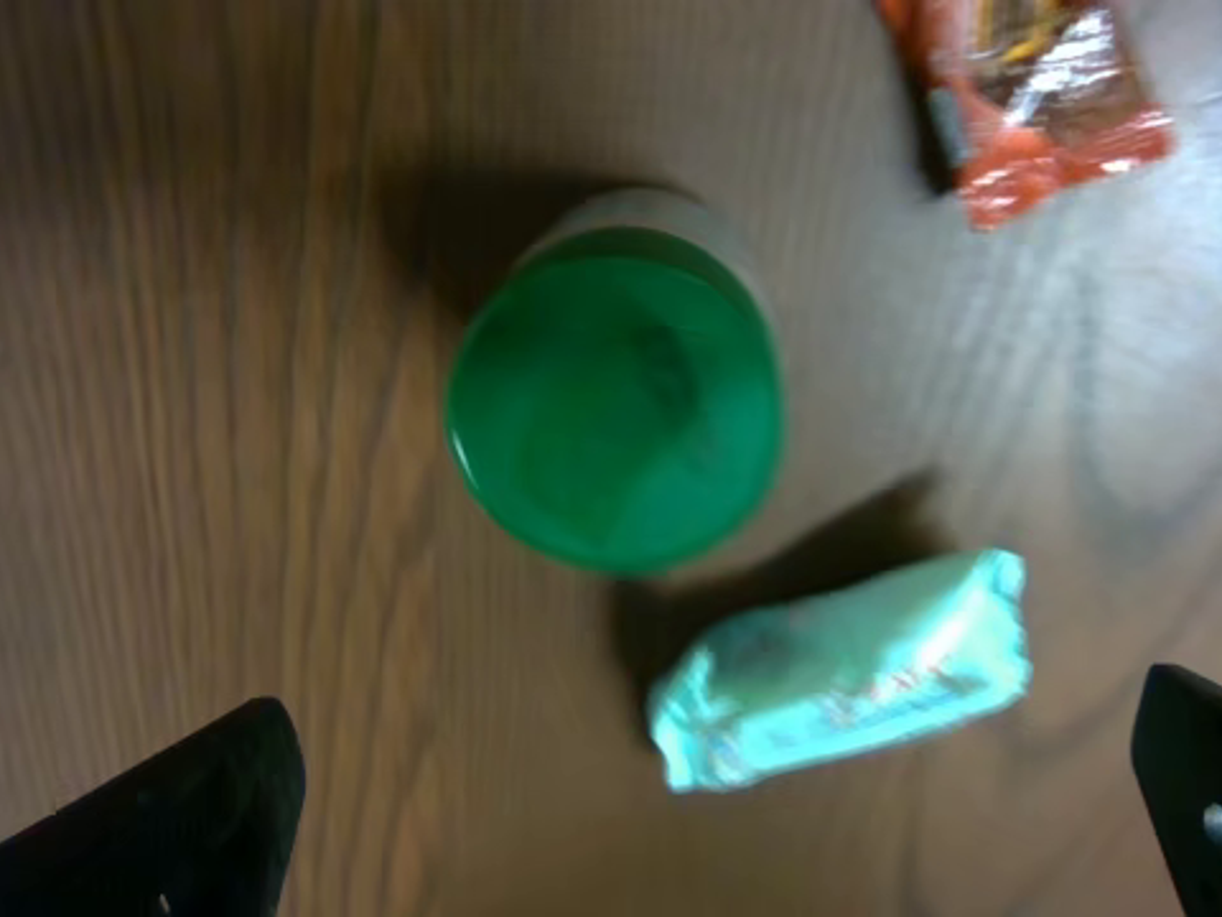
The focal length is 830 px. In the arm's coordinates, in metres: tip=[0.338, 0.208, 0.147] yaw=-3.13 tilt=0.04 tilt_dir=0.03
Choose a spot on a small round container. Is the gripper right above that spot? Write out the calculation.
Small round container: at (614, 385)
Where the gripper would land: (715, 482)
Offset right in the picture ≈ -0.019 m
Offset up in the picture ≈ 0.019 m
Picture right, in the arm's axes = (cos(yaw), sin(yaw)) = (cos(-3.13), sin(-3.13)) = (-1.000, -0.012)
Picture up, in the arm's axes = (-sin(yaw), cos(yaw)) = (0.012, -1.000)
Move = offset right × picture right + offset up × picture up = -0.019 × (-1.000, -0.012) + 0.019 × (0.012, -1.000) = (0.019, -0.019) m
Target = tip + move = (0.338, 0.208) + (0.019, -0.019) = (0.357, 0.189) m
Length of the move = √(0.019² + (-0.019)²) = 0.027 m
Lined up (within 0.02 m)? 0.027 ≥ 0.02, so no
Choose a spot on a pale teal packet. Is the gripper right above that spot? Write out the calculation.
Pale teal packet: at (841, 673)
Where the gripper would land: (715, 482)
Offset right in the picture ≈ 0.034 m
Offset up in the picture ≈ -0.081 m
Picture right, in the arm's axes = (cos(yaw), sin(yaw)) = (cos(-3.13), sin(-3.13)) = (-1.000, -0.012)
Picture up, in the arm's axes = (-sin(yaw), cos(yaw)) = (0.012, -1.000)
Move = offset right × picture right + offset up × picture up = 0.034 × (-1.000, -0.012) + (-0.081) × (0.012, -1.000) = (-0.035, 0.081) m
Target = tip + move = (0.338, 0.208) + (-0.035, 0.081) = (0.303, 0.289) m
Length of the move = √((-0.035)² + 0.081²) = 0.088 m
Lined up (within 0.02 m)? 0.088 ≥ 0.02, so no
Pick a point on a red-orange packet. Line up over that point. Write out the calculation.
Red-orange packet: at (1050, 118)
Where the gripper would land: (715, 482)
Offset right in the picture ≈ 0.076 m
Offset up in the picture ≈ 0.063 m
Picture right, in the arm's axes = (cos(yaw), sin(yaw)) = (cos(-3.13), sin(-3.13)) = (-1.000, -0.012)
Picture up, in the arm's axes = (-sin(yaw), cos(yaw)) = (0.012, -1.000)
Move = offset right × picture right + offset up × picture up = 0.076 × (-1.000, -0.012) + 0.063 × (0.012, -1.000) = (-0.075, -0.064) m
Target = tip + move = (0.338, 0.208) + (-0.075, -0.064) = (0.263, 0.144) m
Length of the move = √((-0.075)² + (-0.064)²) = 0.099 m
Lined up to begin with (within 0.02 m)? 0.099 ≥ 0.02, so no
